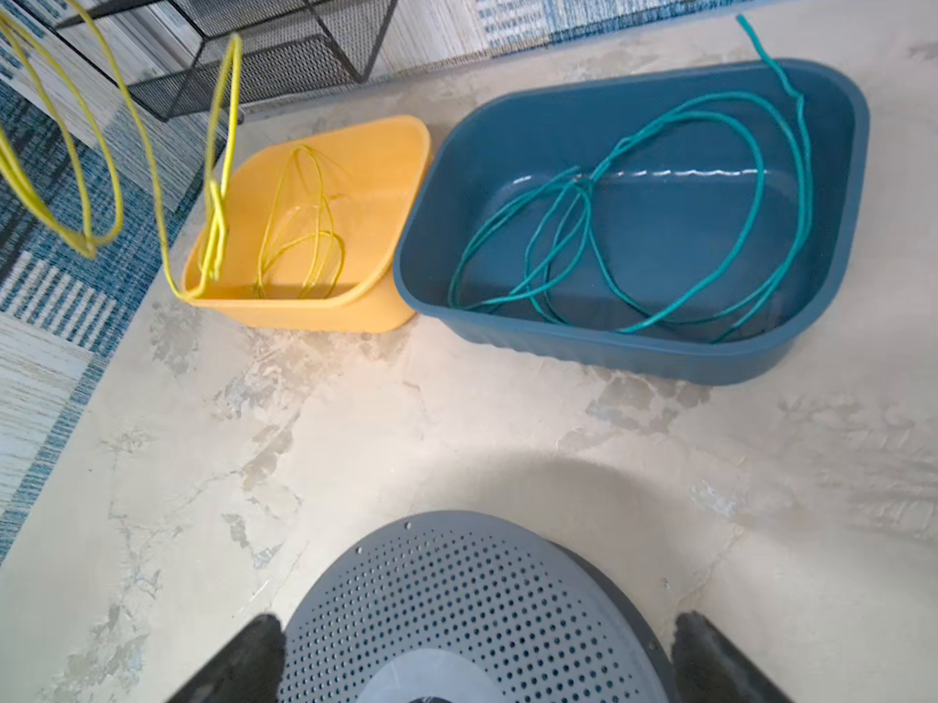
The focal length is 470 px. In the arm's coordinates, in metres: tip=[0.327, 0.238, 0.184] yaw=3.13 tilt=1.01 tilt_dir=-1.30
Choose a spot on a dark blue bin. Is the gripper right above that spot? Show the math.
Dark blue bin: at (673, 196)
Going straight down, the gripper lands at: (588, 645)
Offset right in the image: about 0.074 m
Offset up in the image: about 0.246 m
Image right, in the arm's axes = (cos(yaw), sin(yaw)) = (cos(3.13), sin(3.13)) = (-1.000, 0.012)
Image up, in the arm's axes = (-sin(yaw), cos(yaw)) = (-0.012, -1.000)
Move = offset right * image right + offset up * image up = 0.074 * (-1.000, 0.012) + 0.246 * (-0.012, -1.000) = (-0.077, -0.245) m
Goal = tip + move = (0.327, 0.238) + (-0.077, -0.245) = (0.250, -0.007) m
Length of the move = sqrt((-0.077)^2 + (-0.245)^2) = 0.257 m
Lined up (within 0.02 m)? 0.257 >= 0.02, so no
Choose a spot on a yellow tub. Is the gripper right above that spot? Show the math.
Yellow tub: at (372, 155)
Going straight down, the gripper lands at: (588, 645)
Offset right in the image: about -0.152 m
Offset up in the image: about 0.358 m
Image right, in the arm's axes = (cos(yaw), sin(yaw)) = (cos(3.13), sin(3.13)) = (-1.000, 0.012)
Image up, in the arm's axes = (-sin(yaw), cos(yaw)) = (-0.012, -1.000)
Move = offset right * image right + offset up * image up = -0.152 * (-1.000, 0.012) + 0.358 * (-0.012, -1.000) = (0.148, -0.360) m
Goal = tip + move = (0.327, 0.238) + (0.148, -0.360) = (0.475, -0.122) m
Length of the move = sqrt(0.148^2 + (-0.360)^2) = 0.389 m
Lined up (within 0.02 m)? 0.389 >= 0.02, so no
